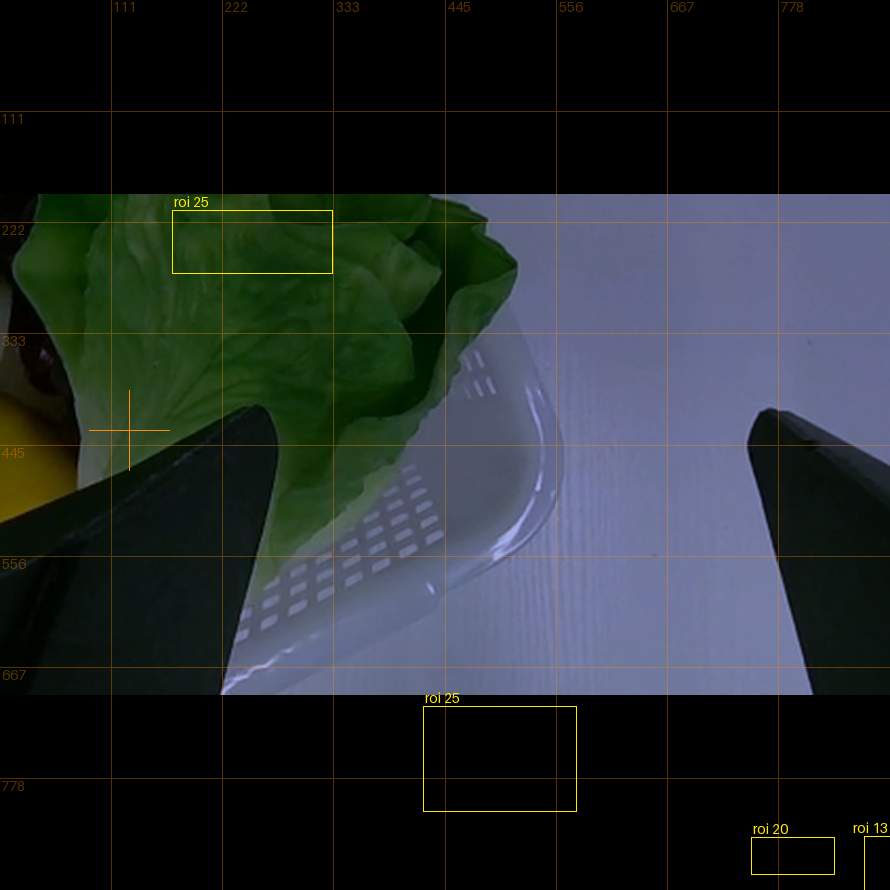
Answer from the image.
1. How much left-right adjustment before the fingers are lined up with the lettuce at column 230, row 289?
Left: 7 centimeters
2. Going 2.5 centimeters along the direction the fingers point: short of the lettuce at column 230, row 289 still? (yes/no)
Yes
